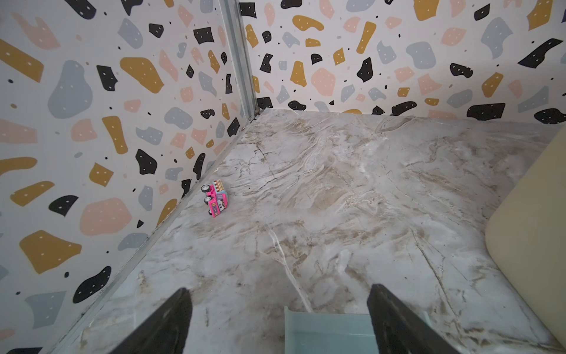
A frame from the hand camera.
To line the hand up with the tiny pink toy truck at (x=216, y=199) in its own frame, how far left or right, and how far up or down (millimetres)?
88 to the left / 57 down
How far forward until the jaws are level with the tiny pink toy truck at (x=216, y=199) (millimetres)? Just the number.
189
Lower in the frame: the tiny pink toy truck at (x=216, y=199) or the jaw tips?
the jaw tips
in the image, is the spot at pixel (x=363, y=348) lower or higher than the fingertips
lower
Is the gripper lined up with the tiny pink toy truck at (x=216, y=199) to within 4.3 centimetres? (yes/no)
no
